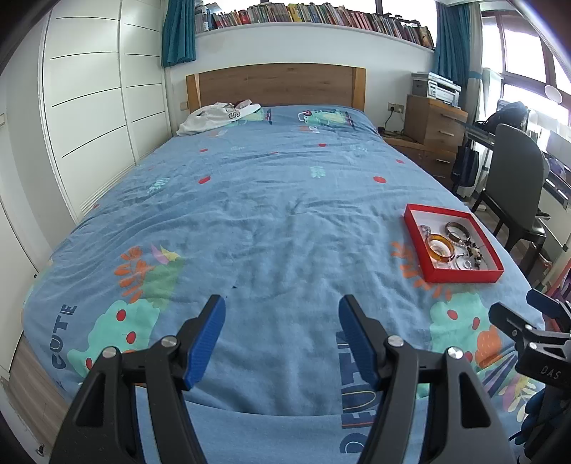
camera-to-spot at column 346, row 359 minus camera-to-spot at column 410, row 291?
-6.6 cm
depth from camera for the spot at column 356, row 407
19.8 cm
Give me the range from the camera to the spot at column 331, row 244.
39.5 cm
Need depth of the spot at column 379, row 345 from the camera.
7.1 cm
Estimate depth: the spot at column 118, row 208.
56.2 cm
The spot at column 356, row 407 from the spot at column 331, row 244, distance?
27.8 cm
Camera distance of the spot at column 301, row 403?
20.6 cm
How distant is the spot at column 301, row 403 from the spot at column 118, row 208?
72.3 cm
